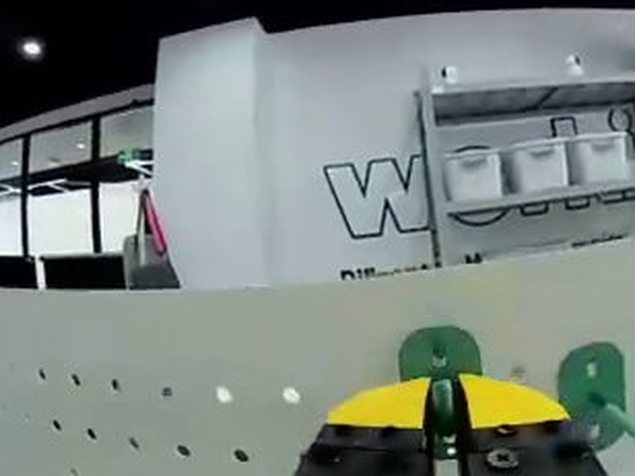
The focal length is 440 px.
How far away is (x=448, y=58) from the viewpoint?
2.485 metres

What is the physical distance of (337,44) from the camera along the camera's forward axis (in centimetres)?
263.0

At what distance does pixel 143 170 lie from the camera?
131.82 inches

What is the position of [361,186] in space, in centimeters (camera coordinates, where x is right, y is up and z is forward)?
(26.1, 30.4, 255.9)

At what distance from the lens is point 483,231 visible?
2348 millimetres

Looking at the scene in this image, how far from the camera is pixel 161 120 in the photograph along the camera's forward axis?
2.565 metres

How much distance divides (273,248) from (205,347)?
244.4 cm

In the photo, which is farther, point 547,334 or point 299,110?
point 299,110

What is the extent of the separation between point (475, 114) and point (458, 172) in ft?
1.828

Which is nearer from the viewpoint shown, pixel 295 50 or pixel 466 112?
pixel 466 112

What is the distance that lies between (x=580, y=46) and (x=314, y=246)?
7.208 feet

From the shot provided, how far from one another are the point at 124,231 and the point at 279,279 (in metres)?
1.613

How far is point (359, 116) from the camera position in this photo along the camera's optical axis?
2577mm

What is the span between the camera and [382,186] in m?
2.538

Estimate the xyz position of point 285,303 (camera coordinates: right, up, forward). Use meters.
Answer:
(-0.011, -0.022, 0.144)

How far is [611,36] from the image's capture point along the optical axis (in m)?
2.258

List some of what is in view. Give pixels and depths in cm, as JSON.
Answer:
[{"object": "white pegboard mounting plate", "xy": [157, 421], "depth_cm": 15.8}, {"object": "green hook", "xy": [436, 353], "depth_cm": 12.7}]

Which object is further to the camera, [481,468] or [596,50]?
[596,50]
